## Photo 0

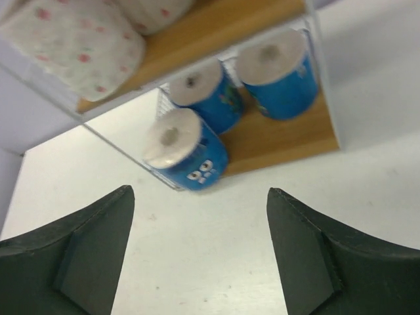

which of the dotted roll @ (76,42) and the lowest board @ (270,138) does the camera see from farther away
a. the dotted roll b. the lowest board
b.
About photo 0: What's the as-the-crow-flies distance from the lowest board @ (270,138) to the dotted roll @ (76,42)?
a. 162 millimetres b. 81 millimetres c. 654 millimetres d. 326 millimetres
d.
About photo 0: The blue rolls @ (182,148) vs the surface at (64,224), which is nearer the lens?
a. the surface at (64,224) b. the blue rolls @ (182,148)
a.
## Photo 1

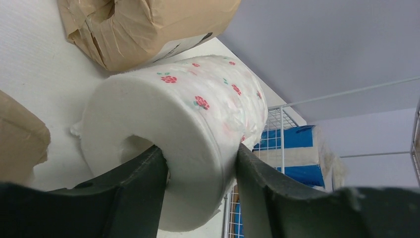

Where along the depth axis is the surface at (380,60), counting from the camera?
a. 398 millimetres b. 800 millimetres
a.
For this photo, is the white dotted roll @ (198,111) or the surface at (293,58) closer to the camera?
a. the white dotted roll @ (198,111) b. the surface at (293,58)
a.
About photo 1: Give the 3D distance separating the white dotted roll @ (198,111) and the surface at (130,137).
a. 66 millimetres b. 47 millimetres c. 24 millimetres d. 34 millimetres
b.
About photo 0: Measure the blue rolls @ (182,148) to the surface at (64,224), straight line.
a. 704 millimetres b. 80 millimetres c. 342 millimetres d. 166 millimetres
c.
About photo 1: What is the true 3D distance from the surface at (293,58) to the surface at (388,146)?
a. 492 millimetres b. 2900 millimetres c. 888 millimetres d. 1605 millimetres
a.
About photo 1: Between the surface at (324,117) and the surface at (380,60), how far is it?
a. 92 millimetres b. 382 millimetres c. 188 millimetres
b.
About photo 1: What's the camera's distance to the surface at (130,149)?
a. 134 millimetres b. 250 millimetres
a.
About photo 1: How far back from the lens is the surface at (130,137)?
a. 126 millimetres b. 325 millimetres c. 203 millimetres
a.
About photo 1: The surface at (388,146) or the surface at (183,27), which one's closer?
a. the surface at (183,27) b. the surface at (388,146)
a.
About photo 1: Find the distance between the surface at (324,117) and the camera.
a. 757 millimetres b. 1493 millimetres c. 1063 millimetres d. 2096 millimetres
a.
